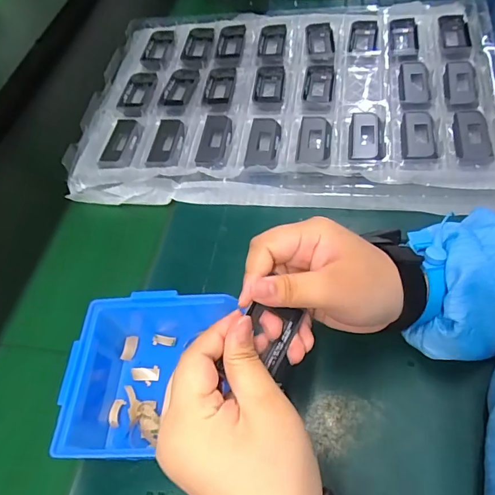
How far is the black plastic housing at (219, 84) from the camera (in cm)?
54.6
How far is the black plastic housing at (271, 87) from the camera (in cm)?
53.6
